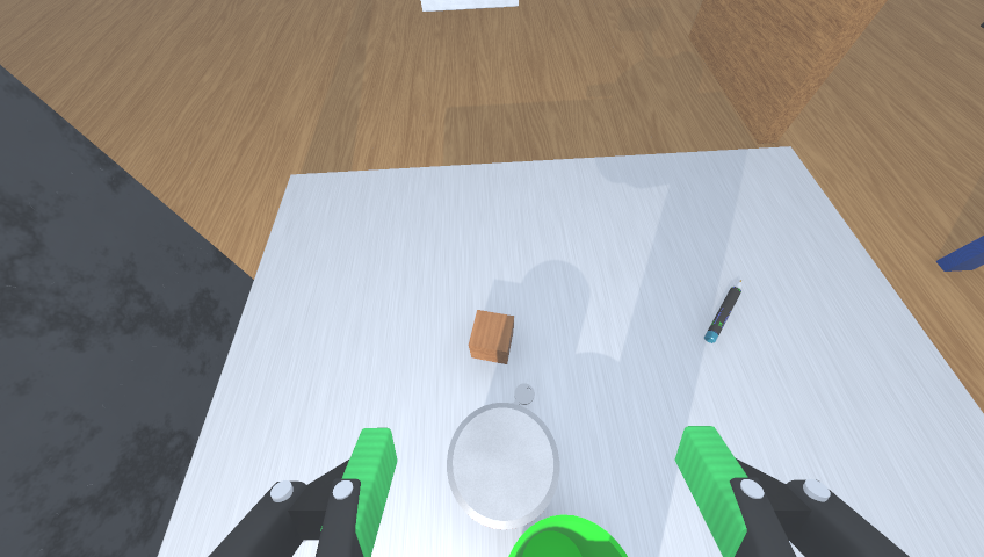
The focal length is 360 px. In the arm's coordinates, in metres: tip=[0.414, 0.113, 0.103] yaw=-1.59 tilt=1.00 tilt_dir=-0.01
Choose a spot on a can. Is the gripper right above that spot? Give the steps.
Can: at (503, 465)
Going straight down, the gripper lands at: (521, 467)
Error right in the image ≈ -0.011 m
Error up in the image ≈ 0.001 m
Image right, in the arm's axes = (cos(yaw), sin(yaw)) = (cos(-1.59), sin(-1.59)) = (-0.019, -1.000)
Image up, in the arm's axes = (-sin(yaw), cos(yaw)) = (1.000, -0.019)
Move = error right × image right + error up × image up = -0.011 × (-0.019, -1.000) + 0.001 × (1.000, -0.019) = (0.001, 0.011) m
Target = tip + move = (0.414, 0.113) + (0.001, 0.011) = (0.415, 0.124) m
Length of the move = √(0.001² + 0.011²) = 0.011 m
Lined up (within 0.02 m)? 0.011 < 0.02, so yes
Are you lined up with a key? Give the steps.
Key: at (523, 395)
Going straight down, the gripper lands at: (521, 467)
Error right in the image ≈ 0.010 m
Error up in the image ≈ 0.067 m
Image right, in the arm's axes = (cos(yaw), sin(yaw)) = (cos(-1.59), sin(-1.59)) = (-0.019, -1.000)
Image up, in the arm's axes = (-sin(yaw), cos(yaw)) = (1.000, -0.019)
Move = error right × image right + error up × image up = 0.010 × (-0.019, -1.000) + 0.067 × (1.000, -0.019) = (0.067, -0.011) m
Target = tip + move = (0.414, 0.113) + (0.067, -0.011) = (0.481, 0.102) m
Length of the move = √(0.067² + (-0.011)²) = 0.068 m
Lined up (within 0.02 m)? 0.068 ≥ 0.02, so no
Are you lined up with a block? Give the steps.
Block: at (491, 337)
Going straight down, the gripper lands at: (521, 467)
Error right in the image ≈ -0.020 m
Error up in the image ≈ 0.113 m
Image right, in the arm's axes = (cos(yaw), sin(yaw)) = (cos(-1.59), sin(-1.59)) = (-0.019, -1.000)
Image up, in the arm's axes = (-sin(yaw), cos(yaw)) = (1.000, -0.019)
Move = error right × image right + error up × image up = -0.020 × (-0.019, -1.000) + 0.113 × (1.000, -0.019) = (0.113, 0.018) m
Target = tip + move = (0.414, 0.113) + (0.113, 0.018) = (0.527, 0.131) m
Length of the move = √(0.113² + 0.018²) = 0.114 m
Lined up (within 0.02 m)? 0.114 ≥ 0.02, so no
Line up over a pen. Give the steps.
Pen: at (723, 313)
Going straight down, the gripper lands at: (521, 467)
Error right in the image ≈ 0.218 m
Error up in the image ≈ 0.145 m
Image right, in the arm's axes = (cos(yaw), sin(yaw)) = (cos(-1.59), sin(-1.59)) = (-0.019, -1.000)
Image up, in the arm's axes = (-sin(yaw), cos(yaw)) = (1.000, -0.019)
Move = error right × image right + error up × image up = 0.218 × (-0.019, -1.000) + 0.145 × (1.000, -0.019) = (0.141, -0.221) m
Target = tip + move = (0.414, 0.113) + (0.141, -0.221) = (0.555, -0.108) m
Length of the move = √(0.141² + (-0.221)²) = 0.262 m
Already lined up (within 0.02 m)? 0.262 ≥ 0.02, so no
